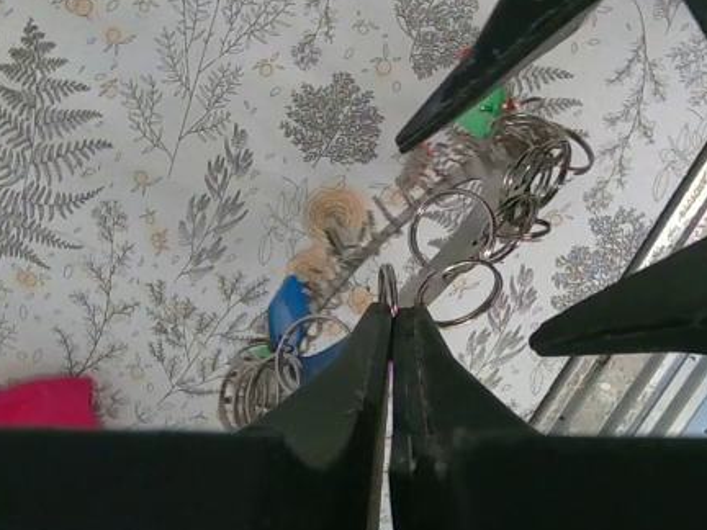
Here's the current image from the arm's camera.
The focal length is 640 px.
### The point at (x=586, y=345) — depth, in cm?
15.2 centimeters.

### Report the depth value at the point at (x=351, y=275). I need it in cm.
41.8 centimeters.

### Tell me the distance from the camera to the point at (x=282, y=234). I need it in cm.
41.6 centimeters.

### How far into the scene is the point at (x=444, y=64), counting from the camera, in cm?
37.9 centimeters.

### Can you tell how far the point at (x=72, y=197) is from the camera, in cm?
42.5 centimeters.

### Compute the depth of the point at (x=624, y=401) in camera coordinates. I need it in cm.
42.0 centimeters.

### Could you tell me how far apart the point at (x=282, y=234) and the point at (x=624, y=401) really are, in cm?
25.4 centimeters.

